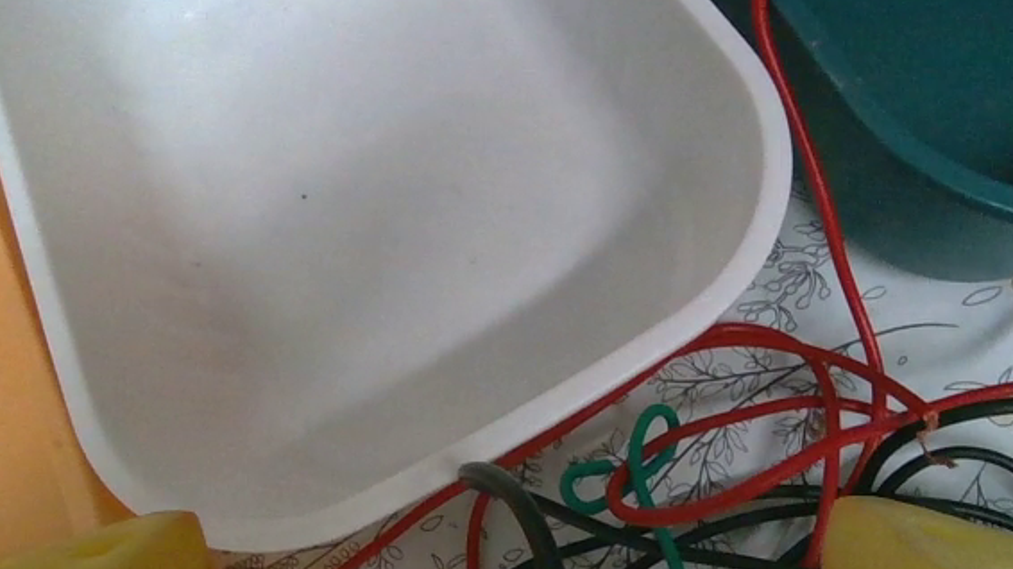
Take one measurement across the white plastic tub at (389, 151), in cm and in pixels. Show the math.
Physical size ~ 16.7 cm
Opposite edges: (20, 236), (736, 37)
Size in the image = sqrt((736 - 20)**2 + (236 - 37)**2) = 743 px
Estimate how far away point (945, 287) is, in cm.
19.0
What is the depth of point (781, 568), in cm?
16.2
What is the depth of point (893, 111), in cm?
20.6
